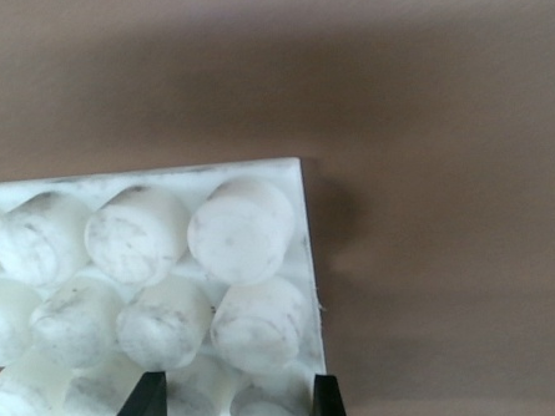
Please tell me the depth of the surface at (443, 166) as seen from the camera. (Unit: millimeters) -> 136
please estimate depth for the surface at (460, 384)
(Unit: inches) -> 6.3
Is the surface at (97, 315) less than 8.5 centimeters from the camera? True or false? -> false
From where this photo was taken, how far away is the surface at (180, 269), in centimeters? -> 15.0
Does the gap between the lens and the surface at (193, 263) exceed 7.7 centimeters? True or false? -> true
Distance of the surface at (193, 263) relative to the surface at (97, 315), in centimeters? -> 3.5
